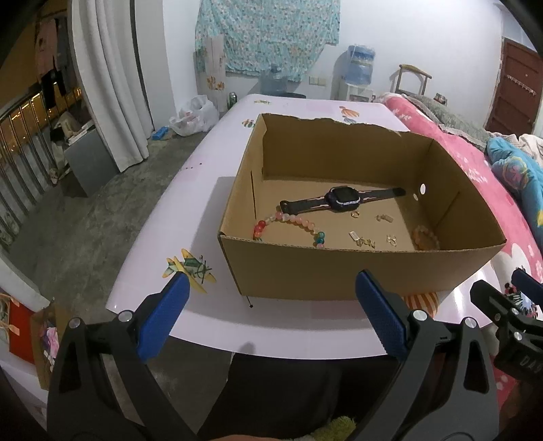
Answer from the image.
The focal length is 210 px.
Query: How far into the scene is the spot at pixel (336, 261), counting from the camera?
1. 57 mm
2. 157 mm
3. 95 mm
4. 35 mm
Result: 2
Query: Which is the more faraway one, the spot at pixel (271, 57) or the spot at pixel (314, 351)?
1. the spot at pixel (271, 57)
2. the spot at pixel (314, 351)
Result: 1
Query: Find the distance between the spot at pixel (314, 351) and the spot at pixel (271, 57).
1. 4598 mm
2. 2115 mm
Result: 2
Query: I want the one farther from the camera, the spot at pixel (412, 340) or the spot at pixel (451, 232).
1. the spot at pixel (412, 340)
2. the spot at pixel (451, 232)
Result: 2
